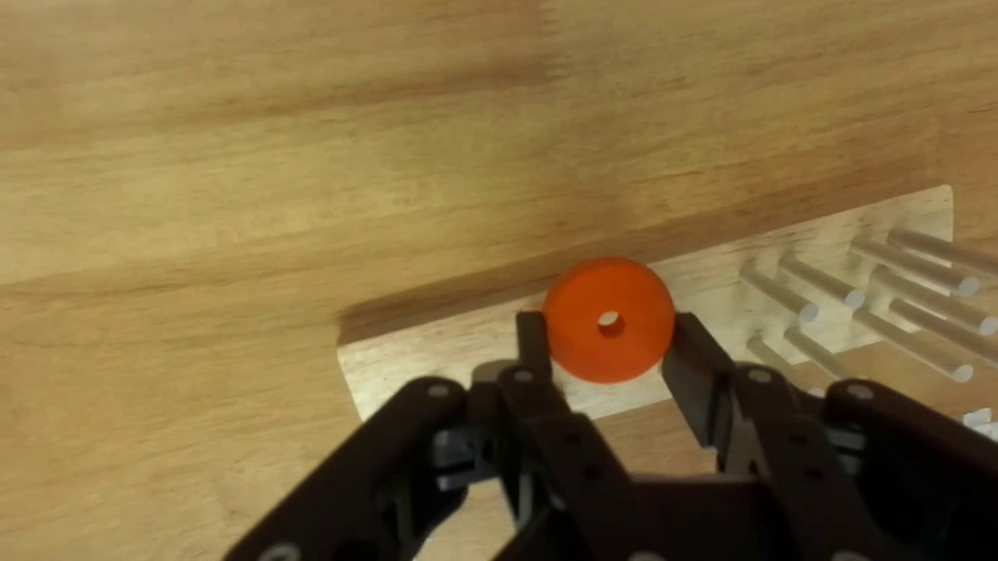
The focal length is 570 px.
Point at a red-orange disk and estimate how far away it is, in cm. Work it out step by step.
Position in the image: (607, 360)
Endpoints: (547, 333), (673, 307)
Apparent size = √((673 - 547)² + (333 - 307)²) = 129 px
Actual size ≈ 3.4 cm
Distance = focal length × actual size / apparent size = 570 × 3.4 / 129 = 15.0 cm
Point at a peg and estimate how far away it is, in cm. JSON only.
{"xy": [780, 292], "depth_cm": 18.2}
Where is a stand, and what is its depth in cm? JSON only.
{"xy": [440, 347], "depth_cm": 19.4}
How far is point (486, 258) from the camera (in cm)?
19.4
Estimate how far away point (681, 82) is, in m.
0.182
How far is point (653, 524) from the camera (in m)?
0.075
